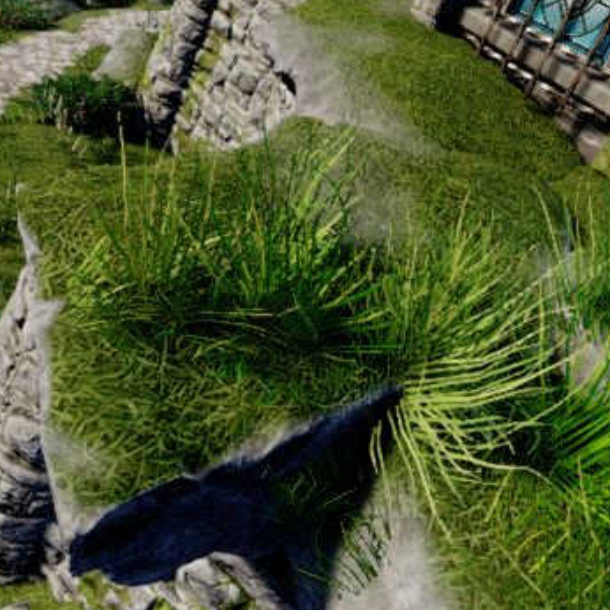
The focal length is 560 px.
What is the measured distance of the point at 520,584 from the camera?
2.41 meters

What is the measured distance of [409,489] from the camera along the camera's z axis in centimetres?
265

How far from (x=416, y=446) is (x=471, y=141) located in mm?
3539

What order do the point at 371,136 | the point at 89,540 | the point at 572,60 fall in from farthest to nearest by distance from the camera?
the point at 572,60, the point at 371,136, the point at 89,540

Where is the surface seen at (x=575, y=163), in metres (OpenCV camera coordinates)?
(2.79, -1.49, 5.64)

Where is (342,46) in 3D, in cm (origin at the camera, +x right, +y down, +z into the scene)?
(40, -270, 554)

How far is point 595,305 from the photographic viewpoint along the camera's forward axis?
3419mm

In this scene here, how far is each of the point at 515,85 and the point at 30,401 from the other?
570 cm

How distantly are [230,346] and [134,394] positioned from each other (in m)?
0.47

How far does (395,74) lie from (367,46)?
586 mm

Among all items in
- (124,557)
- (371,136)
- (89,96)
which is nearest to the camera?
(124,557)

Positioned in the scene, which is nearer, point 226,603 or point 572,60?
point 226,603

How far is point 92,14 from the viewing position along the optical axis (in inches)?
666

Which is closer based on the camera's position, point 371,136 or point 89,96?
point 371,136

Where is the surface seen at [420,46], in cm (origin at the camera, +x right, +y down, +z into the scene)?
(129, -290, 596)

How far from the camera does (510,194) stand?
13.8ft

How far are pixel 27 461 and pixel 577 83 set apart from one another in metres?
5.96

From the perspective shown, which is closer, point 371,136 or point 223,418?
point 223,418

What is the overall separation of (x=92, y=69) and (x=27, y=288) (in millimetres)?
10595

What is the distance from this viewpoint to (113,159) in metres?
10.3

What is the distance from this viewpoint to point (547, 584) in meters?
2.43

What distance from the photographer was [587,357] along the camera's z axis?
3198 mm

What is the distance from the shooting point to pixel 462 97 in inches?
216
